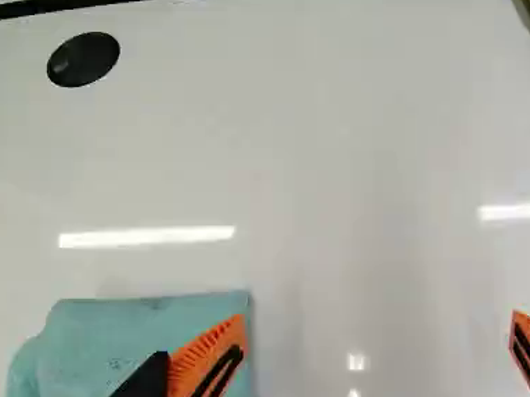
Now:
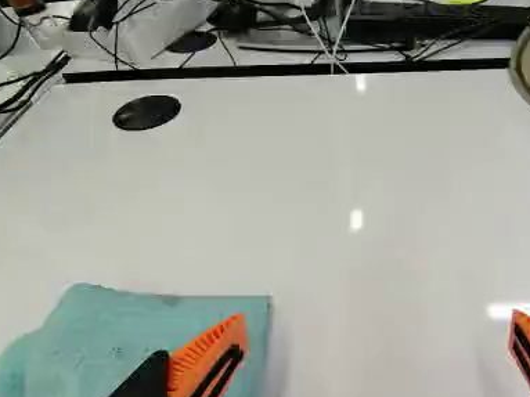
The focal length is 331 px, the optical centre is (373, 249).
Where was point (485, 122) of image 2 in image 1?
[474, 57]
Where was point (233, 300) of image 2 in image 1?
[215, 298]
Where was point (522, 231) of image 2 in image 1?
[501, 204]
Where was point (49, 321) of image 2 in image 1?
[44, 338]
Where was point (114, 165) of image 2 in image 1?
[62, 136]
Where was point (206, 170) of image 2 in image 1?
[165, 139]
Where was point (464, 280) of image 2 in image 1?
[439, 262]
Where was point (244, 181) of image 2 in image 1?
[208, 152]
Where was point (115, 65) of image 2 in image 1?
out of view
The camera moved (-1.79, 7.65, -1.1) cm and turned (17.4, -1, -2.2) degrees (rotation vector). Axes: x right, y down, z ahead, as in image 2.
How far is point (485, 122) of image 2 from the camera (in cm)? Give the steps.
In image 1: (474, 57)
Lens distortion: small
With the camera's turn undone = (474, 57) rotated by (-17.4, 1, 2.2) degrees = (473, 177)
Disparity in y = 177 - 122 = 55 px
Pixels from centre = 177 - 249 = -72 px
Depth = (focal length * move down - pixels from centre * move ahead) / disparity = (331 * 7.65 - (-72) * (-1.1)) / 55 = (2532.15 - 79.2) / 55 = 2452.95 / 55 = 44.6 cm
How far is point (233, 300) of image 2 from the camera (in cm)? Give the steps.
In image 1: (215, 298)
Lens distortion: small
With the camera's turn undone = (215, 298) rotated by (-17.4, 1, 2.2) degrees = (204, 401)
Disparity in y = 401 - 300 = 101 px
Pixels from centre = 401 - 249 = 152 px
Depth = (focal length * move down - pixels from centre * move ahead) / disparity = (331 * 7.65 - 152 * (-1.1)) / 101 = (2532.15 - (-167.2)) / 101 = 2699.35 / 101 = 26.7 cm
